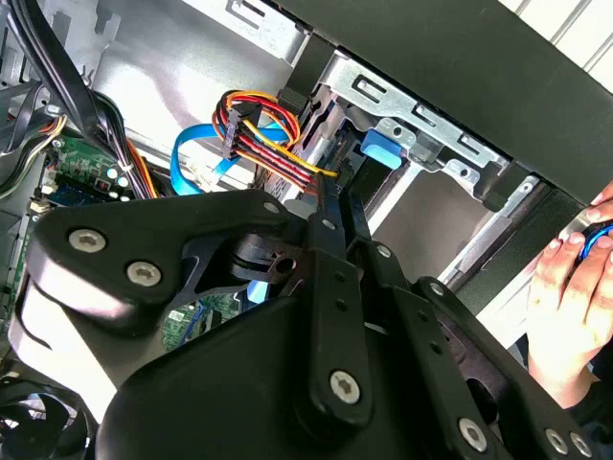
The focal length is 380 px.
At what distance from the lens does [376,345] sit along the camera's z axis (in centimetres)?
9.1

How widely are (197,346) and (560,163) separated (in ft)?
0.477

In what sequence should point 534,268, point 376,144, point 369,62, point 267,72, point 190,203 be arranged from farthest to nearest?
point 534,268 > point 267,72 > point 376,144 > point 369,62 > point 190,203

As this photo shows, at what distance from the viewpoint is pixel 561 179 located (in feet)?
0.480

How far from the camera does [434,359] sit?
0.082 metres

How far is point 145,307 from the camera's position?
6.7 centimetres

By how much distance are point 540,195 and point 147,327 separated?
0.153 meters

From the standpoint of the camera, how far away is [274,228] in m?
0.110

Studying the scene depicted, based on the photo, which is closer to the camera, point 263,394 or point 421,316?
point 263,394

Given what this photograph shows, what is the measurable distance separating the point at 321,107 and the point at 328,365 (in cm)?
15.4

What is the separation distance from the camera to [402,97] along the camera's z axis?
13.1 centimetres

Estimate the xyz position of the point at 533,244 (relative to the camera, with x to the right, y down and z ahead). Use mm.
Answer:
(98, 8, 161)

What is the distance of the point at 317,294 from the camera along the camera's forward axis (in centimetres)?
8.5

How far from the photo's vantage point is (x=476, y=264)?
6.64 inches

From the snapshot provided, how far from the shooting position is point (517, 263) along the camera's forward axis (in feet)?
0.542

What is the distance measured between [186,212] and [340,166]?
8.5 centimetres

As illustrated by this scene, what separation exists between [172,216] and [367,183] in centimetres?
9.7

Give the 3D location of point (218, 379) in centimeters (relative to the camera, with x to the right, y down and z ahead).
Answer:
(-1.5, 2.6, 6.5)

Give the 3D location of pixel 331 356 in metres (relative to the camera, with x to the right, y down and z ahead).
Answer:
(0.005, 0.024, 0.071)

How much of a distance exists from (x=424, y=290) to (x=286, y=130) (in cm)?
12.4

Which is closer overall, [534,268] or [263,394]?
[263,394]

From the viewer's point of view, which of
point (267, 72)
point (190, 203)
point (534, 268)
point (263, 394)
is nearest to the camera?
point (263, 394)

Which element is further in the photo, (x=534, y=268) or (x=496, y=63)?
(x=534, y=268)
